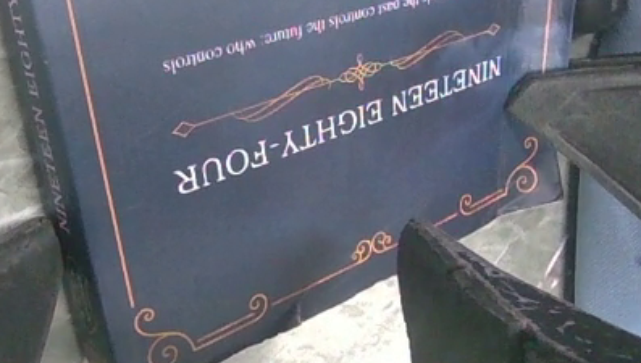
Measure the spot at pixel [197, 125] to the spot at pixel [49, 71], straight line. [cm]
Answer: ~3.3 centimetres
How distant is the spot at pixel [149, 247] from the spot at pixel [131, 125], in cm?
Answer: Estimated: 2.7 centimetres.
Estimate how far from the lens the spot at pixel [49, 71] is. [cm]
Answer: Its depth is about 11.9 centimetres.
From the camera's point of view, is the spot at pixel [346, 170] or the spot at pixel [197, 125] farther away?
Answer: The spot at pixel [346, 170], I'd say.
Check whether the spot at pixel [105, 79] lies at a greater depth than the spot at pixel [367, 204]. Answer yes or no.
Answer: no
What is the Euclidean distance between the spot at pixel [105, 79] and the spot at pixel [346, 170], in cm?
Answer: Somewhere around 6.7 centimetres.
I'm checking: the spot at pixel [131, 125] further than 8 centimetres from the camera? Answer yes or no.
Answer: yes
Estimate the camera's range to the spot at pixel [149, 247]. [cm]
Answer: About 14.2 centimetres.
